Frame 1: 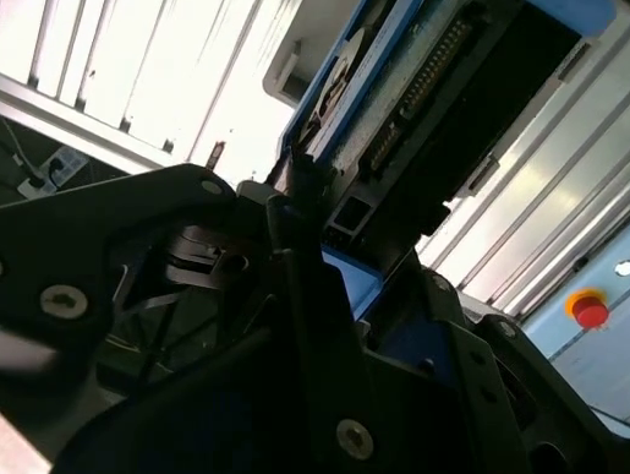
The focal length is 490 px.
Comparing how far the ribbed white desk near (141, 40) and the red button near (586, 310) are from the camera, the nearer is the ribbed white desk.
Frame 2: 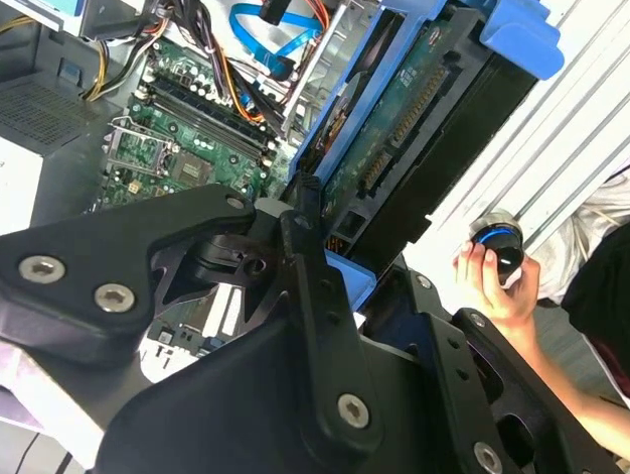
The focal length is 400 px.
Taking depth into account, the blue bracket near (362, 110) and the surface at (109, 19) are 26 centimeters apart.
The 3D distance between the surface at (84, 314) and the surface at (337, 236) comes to 8 centimeters.
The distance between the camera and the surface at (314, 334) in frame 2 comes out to 7 centimeters.
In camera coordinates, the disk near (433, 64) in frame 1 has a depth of 10 centimeters.
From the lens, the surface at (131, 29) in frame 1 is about 38 centimeters away.
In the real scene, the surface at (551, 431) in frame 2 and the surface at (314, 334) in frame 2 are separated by 6 centimeters, point to point.
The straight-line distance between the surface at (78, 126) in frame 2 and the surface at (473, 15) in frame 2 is 39 centimeters.
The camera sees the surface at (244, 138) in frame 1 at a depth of 42 centimeters.
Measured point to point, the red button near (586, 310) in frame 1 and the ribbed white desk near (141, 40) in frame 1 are 46 centimeters apart.
